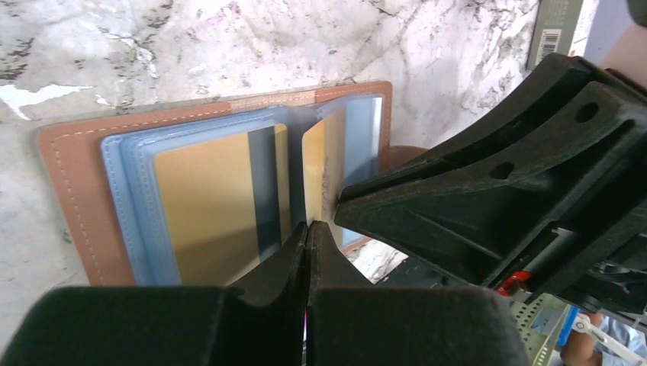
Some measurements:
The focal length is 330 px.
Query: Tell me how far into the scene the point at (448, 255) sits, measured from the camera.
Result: 170 mm.
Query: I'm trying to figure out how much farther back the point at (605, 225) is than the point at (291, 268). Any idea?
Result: 35 mm.
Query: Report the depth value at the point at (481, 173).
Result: 137 mm.
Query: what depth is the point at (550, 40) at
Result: 309 mm.
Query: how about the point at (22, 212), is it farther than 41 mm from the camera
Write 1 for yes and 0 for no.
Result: 1
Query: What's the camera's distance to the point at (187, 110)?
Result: 117 mm.
